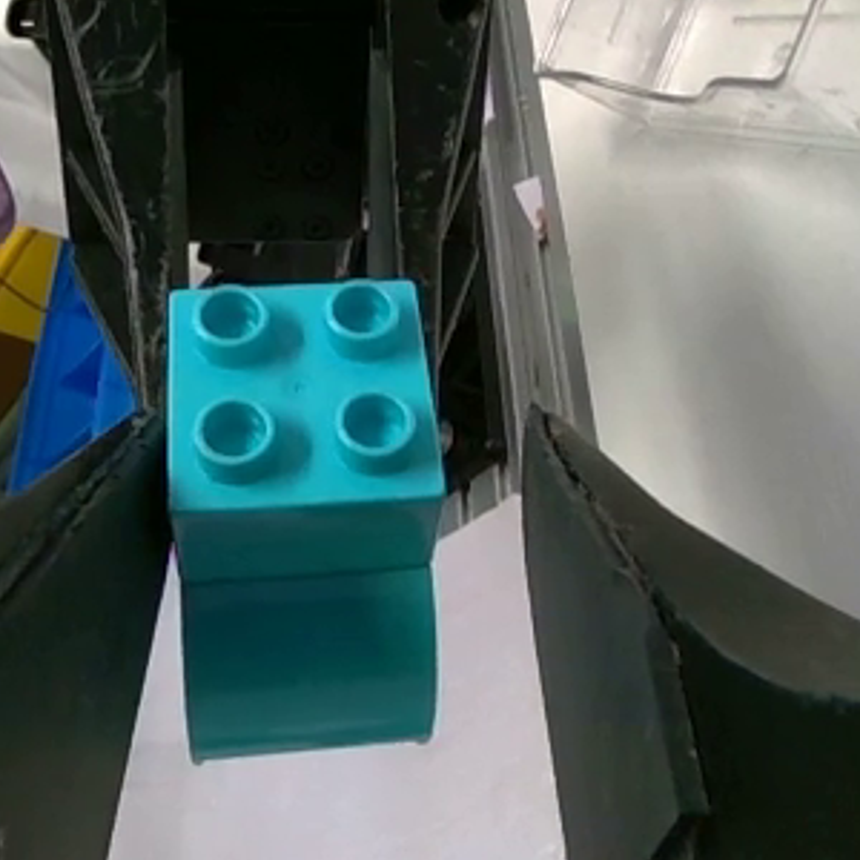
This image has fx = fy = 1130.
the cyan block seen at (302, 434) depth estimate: 13.2 cm.
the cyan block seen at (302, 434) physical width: 3.1 cm.
